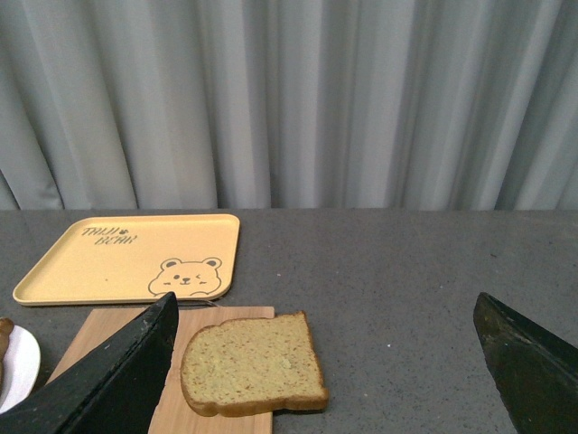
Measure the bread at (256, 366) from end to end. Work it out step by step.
Actual span ≈ 14.4 cm
Edges: (181, 375), (317, 359)
Span in the image = √((317 − 181)² + (375 − 359)²) = 137 px
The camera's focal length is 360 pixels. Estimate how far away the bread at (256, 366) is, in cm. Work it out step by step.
Distance from the camera = focal length × actual span ÷ span in the image = 360 × 14.4 ÷ 137 = 37.8 cm
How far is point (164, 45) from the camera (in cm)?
57.1
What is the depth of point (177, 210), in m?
0.737
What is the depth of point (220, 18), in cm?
56.8
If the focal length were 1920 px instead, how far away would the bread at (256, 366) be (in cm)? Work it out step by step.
Distance from the camera = focal length × actual span ÷ span in the image = 1920 × 14.4 ÷ 137 = 201.8 cm
